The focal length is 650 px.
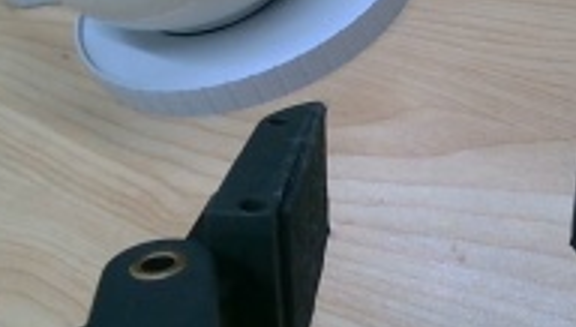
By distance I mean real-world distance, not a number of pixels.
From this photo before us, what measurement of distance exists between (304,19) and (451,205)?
4.33 inches

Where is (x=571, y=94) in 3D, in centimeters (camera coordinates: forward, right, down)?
(21.7, 10.0, -2.4)

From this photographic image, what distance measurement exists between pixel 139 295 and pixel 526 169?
0.17 meters

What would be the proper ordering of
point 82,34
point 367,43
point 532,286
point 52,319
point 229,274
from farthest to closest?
point 82,34 > point 367,43 > point 52,319 > point 532,286 > point 229,274

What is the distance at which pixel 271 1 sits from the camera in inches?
11.47

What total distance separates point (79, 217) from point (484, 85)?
161 mm

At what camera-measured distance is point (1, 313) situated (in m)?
0.25

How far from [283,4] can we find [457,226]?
0.14 metres

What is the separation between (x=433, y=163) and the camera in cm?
22.0

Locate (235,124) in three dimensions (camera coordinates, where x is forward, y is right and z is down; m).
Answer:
(0.268, -0.020, -0.016)

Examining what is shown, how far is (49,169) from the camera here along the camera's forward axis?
28.9 cm

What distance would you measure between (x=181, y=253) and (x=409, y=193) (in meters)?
0.15

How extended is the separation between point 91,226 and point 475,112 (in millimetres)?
148

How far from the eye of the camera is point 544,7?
0.25 meters

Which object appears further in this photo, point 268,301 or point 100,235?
point 100,235

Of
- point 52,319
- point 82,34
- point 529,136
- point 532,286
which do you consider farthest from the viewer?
point 82,34

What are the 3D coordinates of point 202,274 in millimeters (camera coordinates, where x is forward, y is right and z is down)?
(71, -8, 11)

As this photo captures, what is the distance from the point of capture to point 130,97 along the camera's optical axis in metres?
0.29

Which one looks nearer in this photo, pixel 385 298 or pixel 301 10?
pixel 385 298

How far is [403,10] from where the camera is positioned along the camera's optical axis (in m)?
0.28

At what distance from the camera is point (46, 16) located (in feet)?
1.23

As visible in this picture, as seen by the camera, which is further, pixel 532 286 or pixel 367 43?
pixel 367 43

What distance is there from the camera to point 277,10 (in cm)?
28.5
